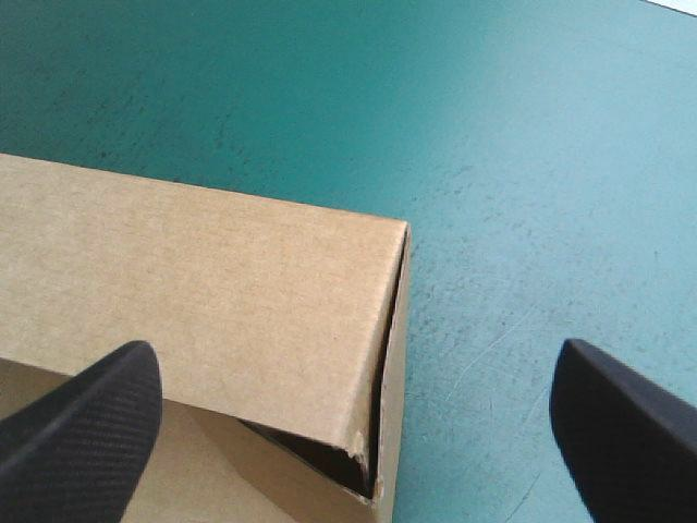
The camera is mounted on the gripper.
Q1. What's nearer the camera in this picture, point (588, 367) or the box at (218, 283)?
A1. It's point (588, 367).

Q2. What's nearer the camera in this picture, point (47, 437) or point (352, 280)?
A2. It's point (47, 437).

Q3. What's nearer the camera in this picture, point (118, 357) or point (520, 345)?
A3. It's point (118, 357).

